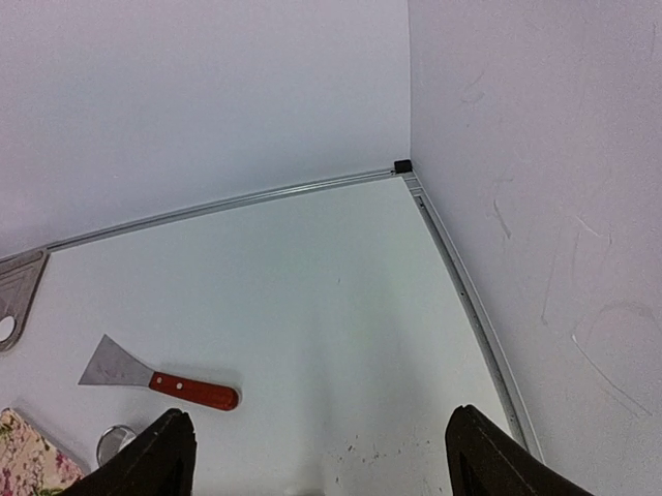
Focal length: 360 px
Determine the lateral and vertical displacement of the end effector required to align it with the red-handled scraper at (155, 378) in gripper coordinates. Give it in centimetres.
left: 19.5 centimetres; down: 20.7 centimetres

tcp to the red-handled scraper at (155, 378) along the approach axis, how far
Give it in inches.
roughly 7.7 inches

